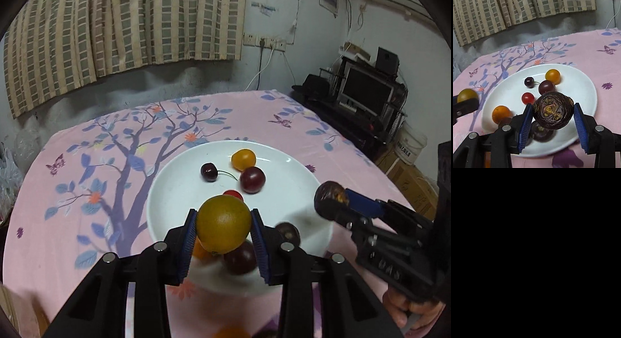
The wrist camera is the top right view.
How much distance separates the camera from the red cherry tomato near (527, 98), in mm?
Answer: 247
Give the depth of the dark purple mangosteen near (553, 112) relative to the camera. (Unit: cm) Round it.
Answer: 11
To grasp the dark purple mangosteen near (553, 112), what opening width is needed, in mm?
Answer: 43
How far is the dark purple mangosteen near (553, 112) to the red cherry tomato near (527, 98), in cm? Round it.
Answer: 14
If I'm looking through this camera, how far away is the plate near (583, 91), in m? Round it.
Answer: 0.25
